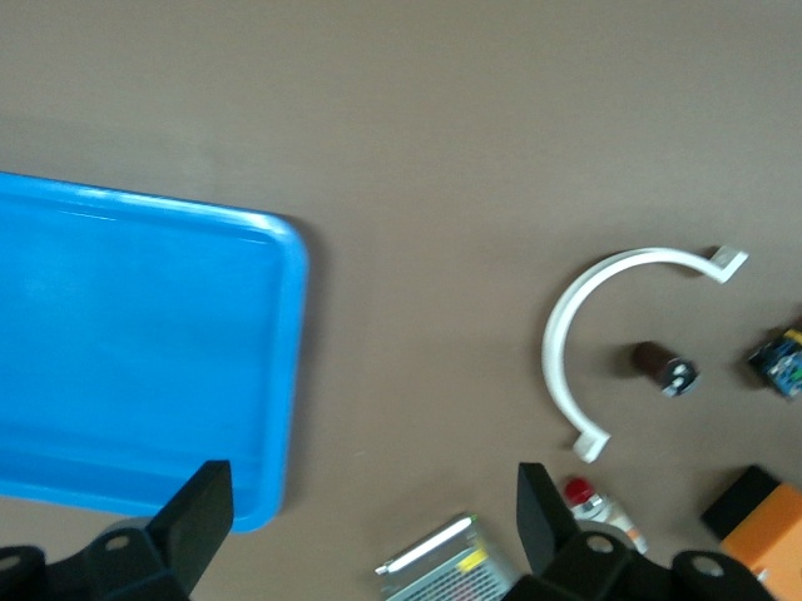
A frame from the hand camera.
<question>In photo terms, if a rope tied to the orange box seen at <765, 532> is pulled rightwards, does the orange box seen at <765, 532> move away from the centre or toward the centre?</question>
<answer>away from the centre</answer>
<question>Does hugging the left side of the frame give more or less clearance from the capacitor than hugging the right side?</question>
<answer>more</answer>
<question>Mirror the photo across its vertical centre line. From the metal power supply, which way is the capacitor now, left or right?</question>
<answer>left</answer>
